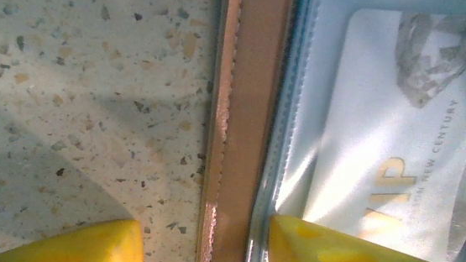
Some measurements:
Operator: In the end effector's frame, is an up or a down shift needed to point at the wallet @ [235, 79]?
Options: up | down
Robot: up
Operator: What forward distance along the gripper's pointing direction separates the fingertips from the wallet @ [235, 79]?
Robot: 6 millimeters
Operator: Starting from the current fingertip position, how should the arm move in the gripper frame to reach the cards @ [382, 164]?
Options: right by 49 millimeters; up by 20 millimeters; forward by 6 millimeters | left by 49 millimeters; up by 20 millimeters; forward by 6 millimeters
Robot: right by 49 millimeters; up by 20 millimeters; forward by 6 millimeters
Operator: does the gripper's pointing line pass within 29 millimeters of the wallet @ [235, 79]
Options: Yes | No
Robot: No
